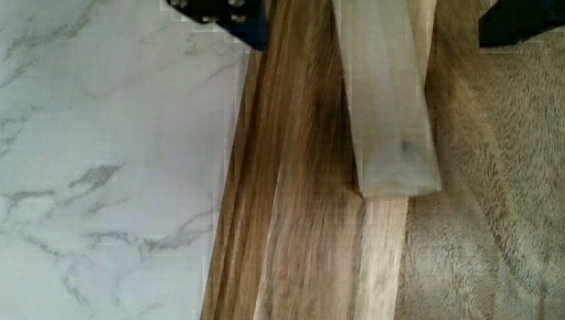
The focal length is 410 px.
- Work out how far the spot at (267, 256) is from the camera's viewpoint. [cm] Answer in JSON.
- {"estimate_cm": 20.4}
- From the camera, how far is the spot at (233, 170), in cm? Answer in JSON.
- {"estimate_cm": 21.5}
- The spot at (307, 98) and the spot at (420, 294): distance, in cm? Answer in JSON.
- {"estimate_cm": 10.8}
- What is the distance between the camera and the spot at (328, 124), in cm? Answer in JSON.
- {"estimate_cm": 20.7}
- Is it more than 10 cm from the camera to the spot at (300, 227)? Answer in JSON.
- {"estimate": true}
- How far is it from the spot at (267, 256) over to the spot at (328, 124), in cm? Answer in JSON.
- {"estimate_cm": 7.3}
- Can you estimate how far the spot at (233, 170) is from the spot at (300, 227), in cm? Answer in JSON.
- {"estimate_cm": 4.6}
- Guess how far the spot at (420, 294) is from the lens. [cm] Answer in JSON.
- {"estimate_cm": 18.8}
